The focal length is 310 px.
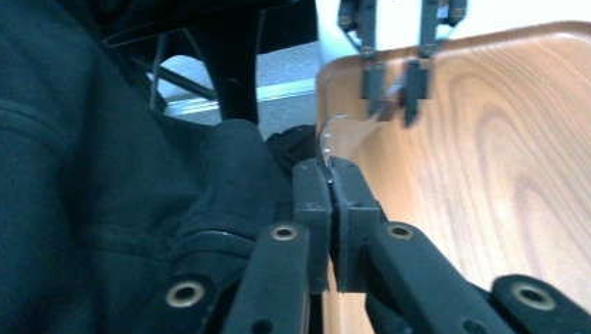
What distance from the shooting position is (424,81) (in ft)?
0.605

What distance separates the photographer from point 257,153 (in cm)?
28.0

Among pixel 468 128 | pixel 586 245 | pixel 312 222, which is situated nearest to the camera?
pixel 312 222

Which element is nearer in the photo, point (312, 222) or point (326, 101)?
point (312, 222)

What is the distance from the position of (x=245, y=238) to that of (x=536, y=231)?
0.183 metres

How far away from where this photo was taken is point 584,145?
22.0 centimetres

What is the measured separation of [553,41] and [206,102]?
4.975 feet

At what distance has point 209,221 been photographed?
20.5 cm

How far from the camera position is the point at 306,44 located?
1.426 metres

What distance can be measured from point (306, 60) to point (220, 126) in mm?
1249

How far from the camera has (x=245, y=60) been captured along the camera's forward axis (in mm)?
439

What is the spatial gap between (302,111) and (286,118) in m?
0.078

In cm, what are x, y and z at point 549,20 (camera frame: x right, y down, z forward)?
(24.4, -14.1, 29.4)

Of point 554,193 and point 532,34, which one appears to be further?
point 532,34

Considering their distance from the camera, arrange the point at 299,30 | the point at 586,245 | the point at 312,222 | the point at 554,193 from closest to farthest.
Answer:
the point at 312,222 < the point at 586,245 < the point at 554,193 < the point at 299,30

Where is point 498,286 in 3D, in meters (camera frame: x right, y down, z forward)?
(0.038, 0.022, 0.057)

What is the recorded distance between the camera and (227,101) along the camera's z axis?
0.486 meters

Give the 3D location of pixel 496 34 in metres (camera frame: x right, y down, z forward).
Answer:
(0.200, -0.132, 0.303)

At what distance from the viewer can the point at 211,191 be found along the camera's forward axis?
0.757ft

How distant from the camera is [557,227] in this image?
19.0 centimetres

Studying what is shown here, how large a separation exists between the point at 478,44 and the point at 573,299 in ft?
0.796

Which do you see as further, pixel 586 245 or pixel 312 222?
pixel 586 245

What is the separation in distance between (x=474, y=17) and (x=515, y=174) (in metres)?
0.222
